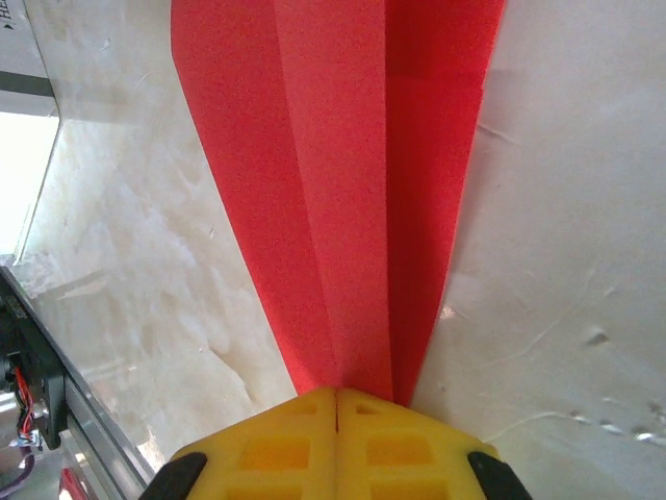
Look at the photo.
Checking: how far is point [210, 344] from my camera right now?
It's roughly 13 centimetres from the lens.

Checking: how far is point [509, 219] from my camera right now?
It's roughly 7 centimetres from the lens.

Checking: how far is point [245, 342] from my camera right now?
It's roughly 12 centimetres from the lens.

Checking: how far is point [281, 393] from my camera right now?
It's roughly 11 centimetres from the lens.

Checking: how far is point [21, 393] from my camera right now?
It's roughly 31 centimetres from the lens.

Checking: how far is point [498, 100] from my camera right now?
It's roughly 6 centimetres from the lens.

